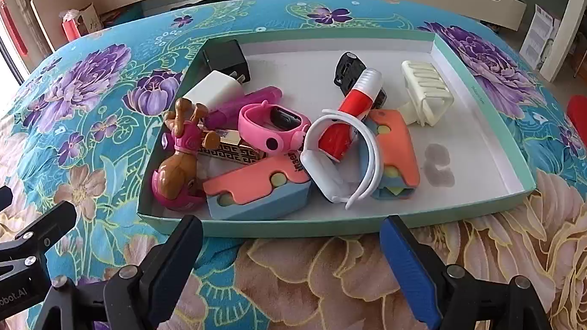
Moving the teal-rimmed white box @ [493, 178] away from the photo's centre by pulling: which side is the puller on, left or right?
right

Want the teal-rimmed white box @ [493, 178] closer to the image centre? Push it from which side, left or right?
right

